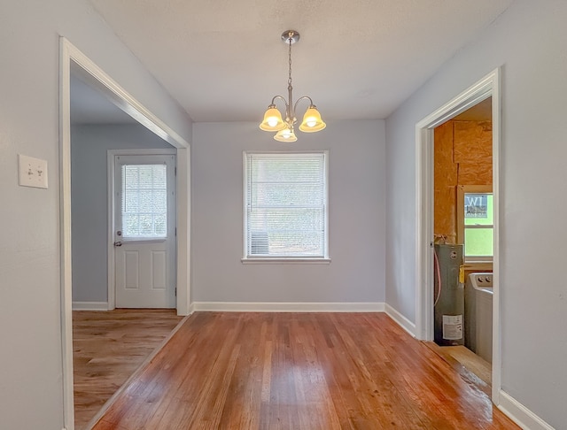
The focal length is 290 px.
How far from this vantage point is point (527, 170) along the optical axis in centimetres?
173

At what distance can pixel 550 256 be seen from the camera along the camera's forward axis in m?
1.59

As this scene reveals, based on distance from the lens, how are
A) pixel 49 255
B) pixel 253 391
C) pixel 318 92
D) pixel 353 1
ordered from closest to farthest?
pixel 49 255 < pixel 353 1 < pixel 253 391 < pixel 318 92

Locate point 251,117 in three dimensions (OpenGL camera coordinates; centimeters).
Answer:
(-41, 126, -378)

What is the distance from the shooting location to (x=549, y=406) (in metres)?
1.58

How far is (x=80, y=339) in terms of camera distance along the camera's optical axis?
3.04 meters

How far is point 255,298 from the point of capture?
3967mm

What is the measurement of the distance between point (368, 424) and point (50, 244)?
205cm

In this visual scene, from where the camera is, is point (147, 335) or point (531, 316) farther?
point (147, 335)

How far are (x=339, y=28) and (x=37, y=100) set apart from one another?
5.97ft

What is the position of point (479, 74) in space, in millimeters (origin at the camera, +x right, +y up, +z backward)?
(1405, 1005, -2107)

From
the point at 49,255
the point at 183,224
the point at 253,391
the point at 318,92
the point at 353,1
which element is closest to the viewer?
the point at 49,255

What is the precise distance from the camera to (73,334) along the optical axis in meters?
3.14

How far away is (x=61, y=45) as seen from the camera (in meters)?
1.53

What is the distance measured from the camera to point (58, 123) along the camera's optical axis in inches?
60.3

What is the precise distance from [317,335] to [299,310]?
81 centimetres

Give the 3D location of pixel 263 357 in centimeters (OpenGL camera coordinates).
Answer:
(-18, -128, -265)

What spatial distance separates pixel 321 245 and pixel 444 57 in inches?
97.5

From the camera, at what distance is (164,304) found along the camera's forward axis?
409 cm

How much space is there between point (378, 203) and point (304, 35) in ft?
8.06

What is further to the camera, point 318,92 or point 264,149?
point 264,149

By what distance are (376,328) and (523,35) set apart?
2.87 m
